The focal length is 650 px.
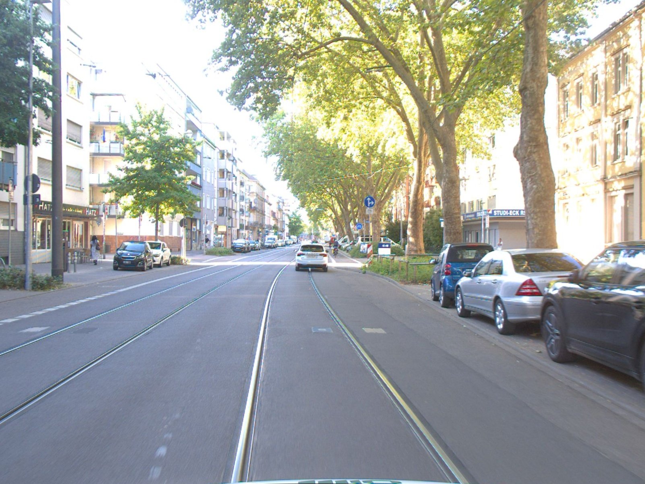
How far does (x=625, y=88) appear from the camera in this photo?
115 ft

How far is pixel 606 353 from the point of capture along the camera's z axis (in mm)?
7385

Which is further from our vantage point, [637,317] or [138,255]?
[138,255]

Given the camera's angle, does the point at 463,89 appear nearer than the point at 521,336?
No

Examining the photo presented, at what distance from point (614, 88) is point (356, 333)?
31316 millimetres

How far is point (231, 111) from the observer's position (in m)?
26.9

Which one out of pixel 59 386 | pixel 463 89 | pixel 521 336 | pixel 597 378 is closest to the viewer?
pixel 59 386

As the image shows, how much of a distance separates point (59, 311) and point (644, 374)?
479 inches

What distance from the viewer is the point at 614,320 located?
7.18 m

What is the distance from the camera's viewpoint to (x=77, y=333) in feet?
35.6

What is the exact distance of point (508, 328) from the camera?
1131 centimetres

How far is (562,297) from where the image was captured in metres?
8.54

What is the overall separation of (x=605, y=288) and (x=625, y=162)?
30.7 m

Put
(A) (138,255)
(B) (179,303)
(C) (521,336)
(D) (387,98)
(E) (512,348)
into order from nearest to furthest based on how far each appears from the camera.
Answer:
(E) (512,348) < (C) (521,336) < (B) (179,303) < (A) (138,255) < (D) (387,98)

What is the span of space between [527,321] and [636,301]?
479 centimetres

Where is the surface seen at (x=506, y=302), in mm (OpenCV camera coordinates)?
(3164, 993, 11220)

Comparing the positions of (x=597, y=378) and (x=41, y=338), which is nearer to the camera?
(x=597, y=378)

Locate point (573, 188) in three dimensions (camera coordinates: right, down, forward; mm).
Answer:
(16084, -3286, 41802)

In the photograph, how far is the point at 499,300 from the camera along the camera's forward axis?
39.0 feet

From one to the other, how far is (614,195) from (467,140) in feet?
45.3

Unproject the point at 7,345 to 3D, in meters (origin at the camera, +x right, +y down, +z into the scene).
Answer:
(-4.75, 1.48, 9.78)

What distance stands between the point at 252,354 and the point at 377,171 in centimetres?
6251

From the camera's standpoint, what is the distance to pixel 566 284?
28.4 feet
